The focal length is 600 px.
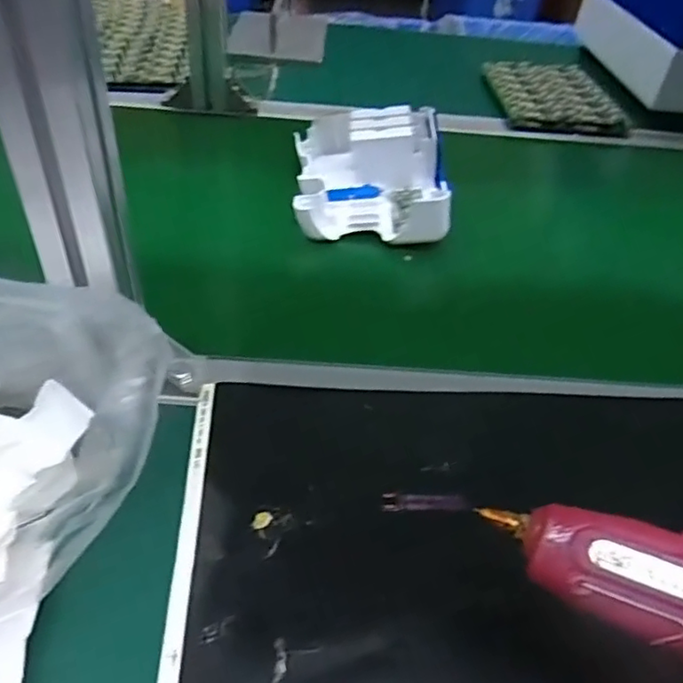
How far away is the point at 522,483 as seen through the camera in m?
0.63

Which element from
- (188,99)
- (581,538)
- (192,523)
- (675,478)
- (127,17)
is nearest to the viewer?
(581,538)

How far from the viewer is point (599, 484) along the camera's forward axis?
23.50 inches

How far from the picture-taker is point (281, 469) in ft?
1.20

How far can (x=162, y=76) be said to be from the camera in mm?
731

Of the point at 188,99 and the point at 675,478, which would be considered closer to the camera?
the point at 675,478

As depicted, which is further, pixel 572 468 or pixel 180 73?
pixel 180 73

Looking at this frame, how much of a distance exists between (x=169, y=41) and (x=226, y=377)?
2.025 feet

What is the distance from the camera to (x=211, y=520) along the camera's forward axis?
0.34m

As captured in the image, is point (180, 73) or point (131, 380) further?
point (180, 73)

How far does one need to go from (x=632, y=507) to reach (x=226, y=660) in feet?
1.46

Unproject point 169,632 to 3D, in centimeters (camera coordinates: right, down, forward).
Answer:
(-8.6, 14.5, 29.6)

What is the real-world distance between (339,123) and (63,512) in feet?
1.52

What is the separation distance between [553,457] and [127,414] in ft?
1.48

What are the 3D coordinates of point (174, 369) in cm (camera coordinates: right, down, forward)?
(-11.4, 1.9, 40.7)

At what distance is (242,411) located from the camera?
388 millimetres

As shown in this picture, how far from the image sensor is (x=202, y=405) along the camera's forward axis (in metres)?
0.39

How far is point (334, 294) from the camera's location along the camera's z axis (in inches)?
22.92

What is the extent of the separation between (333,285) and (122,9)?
65.7 centimetres

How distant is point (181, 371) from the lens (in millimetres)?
407

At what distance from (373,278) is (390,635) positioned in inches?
13.10

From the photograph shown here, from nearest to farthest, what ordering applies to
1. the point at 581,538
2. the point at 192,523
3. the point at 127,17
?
1. the point at 581,538
2. the point at 192,523
3. the point at 127,17

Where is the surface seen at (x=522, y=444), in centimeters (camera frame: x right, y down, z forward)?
(18.6, 10.6, 62.8)
